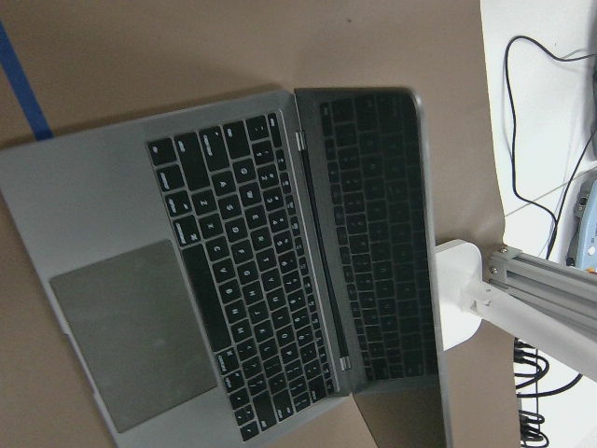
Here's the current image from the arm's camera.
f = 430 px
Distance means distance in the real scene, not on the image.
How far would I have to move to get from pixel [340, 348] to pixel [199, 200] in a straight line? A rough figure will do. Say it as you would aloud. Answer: twenty-one centimetres
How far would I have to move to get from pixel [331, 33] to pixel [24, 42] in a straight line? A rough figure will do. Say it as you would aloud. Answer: twenty-two centimetres
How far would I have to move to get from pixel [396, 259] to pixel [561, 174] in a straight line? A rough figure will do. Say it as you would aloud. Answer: fifty centimetres
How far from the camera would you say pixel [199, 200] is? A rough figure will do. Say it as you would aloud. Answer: thirty-three centimetres
